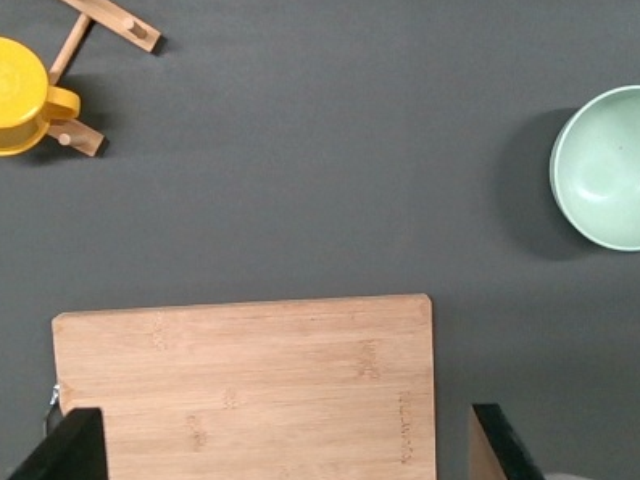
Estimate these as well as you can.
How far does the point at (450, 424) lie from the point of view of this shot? 582 mm.
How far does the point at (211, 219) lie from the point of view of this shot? 551 mm.
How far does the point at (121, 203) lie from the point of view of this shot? 548 mm.
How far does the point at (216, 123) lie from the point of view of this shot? 539 mm.
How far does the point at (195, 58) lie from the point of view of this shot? 531 mm.
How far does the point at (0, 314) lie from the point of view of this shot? 559 mm.
